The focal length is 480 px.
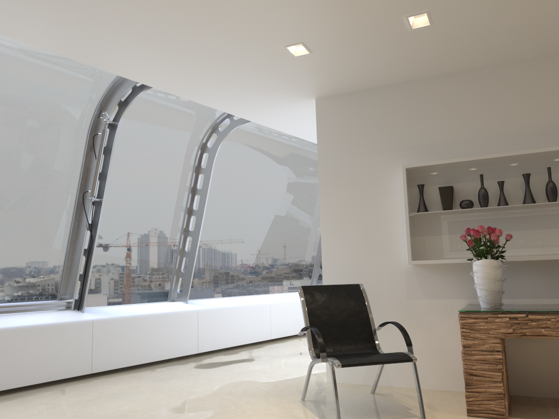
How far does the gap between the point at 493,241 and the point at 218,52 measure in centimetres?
268

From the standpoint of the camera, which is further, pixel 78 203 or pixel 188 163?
pixel 188 163

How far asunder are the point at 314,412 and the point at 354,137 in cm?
263

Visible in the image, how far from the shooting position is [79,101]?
17.2 ft

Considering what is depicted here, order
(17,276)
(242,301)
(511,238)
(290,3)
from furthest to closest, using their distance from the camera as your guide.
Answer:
(242,301) > (17,276) > (511,238) > (290,3)

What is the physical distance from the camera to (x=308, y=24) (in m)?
3.61

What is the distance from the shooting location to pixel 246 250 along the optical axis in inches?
310

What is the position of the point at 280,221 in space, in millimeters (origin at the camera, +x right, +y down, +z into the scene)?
(14, 204, 8420)

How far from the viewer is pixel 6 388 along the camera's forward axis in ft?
15.0

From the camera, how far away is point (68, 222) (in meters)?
5.48

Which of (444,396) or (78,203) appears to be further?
(78,203)

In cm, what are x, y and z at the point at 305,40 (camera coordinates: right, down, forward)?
(21, -135, 385)

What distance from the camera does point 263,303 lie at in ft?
25.0

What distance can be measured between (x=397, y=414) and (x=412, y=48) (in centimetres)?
292

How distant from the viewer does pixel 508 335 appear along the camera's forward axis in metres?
3.44

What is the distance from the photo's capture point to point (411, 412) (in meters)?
3.65

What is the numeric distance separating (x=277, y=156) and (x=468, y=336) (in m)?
4.92

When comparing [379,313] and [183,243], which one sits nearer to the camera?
[379,313]

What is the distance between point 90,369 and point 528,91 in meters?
5.17

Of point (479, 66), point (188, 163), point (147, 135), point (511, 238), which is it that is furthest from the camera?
point (188, 163)

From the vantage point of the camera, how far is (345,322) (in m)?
4.15

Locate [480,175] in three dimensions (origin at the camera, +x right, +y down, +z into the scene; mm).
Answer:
(1746, -291, 4201)

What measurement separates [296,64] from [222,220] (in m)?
3.52
